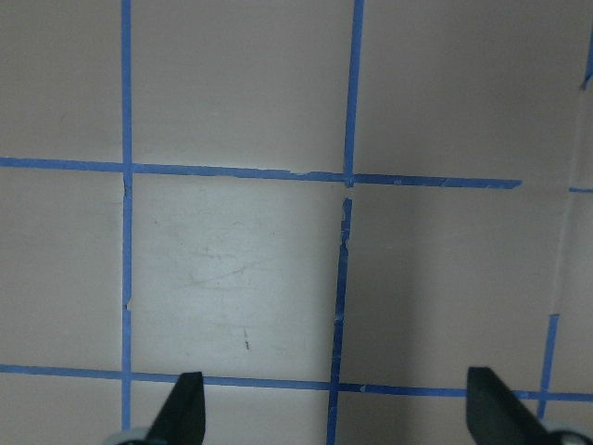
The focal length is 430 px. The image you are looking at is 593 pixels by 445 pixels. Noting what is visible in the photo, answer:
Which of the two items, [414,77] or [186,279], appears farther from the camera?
[186,279]

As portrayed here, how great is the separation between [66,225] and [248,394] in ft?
0.92

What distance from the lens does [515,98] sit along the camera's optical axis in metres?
0.45

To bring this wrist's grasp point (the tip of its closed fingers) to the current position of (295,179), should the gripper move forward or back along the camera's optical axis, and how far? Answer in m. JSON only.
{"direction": "forward", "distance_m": 0.303}

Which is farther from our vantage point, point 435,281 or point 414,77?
point 435,281

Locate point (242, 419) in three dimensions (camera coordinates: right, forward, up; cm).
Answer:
(-6.7, 50.3, -22.9)

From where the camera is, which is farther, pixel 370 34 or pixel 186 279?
pixel 186 279

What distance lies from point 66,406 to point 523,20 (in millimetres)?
660

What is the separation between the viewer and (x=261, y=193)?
46.6 cm

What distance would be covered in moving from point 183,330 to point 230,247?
0.11 meters

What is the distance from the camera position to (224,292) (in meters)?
0.48

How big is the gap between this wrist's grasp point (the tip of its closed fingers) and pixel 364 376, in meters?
0.36

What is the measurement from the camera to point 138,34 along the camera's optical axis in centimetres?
44.5

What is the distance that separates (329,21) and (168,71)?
0.17 metres

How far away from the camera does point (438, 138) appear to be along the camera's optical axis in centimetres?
45.5

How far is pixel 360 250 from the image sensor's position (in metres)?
0.47

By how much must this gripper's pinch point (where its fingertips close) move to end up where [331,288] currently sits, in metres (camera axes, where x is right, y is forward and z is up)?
(0.023, 0.319, -0.015)

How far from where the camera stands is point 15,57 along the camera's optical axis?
0.45 m

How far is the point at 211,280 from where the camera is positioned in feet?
1.58

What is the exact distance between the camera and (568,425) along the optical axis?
498 millimetres

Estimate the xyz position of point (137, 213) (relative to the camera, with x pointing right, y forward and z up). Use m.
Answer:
(-0.177, 0.472, 0.012)

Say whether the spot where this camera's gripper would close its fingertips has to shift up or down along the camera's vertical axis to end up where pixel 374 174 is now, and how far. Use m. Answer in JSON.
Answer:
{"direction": "up", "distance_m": 0.111}

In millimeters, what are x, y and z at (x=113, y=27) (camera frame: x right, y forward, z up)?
(-193, 445, 204)

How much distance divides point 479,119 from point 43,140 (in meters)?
0.47

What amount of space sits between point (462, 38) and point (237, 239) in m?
0.32
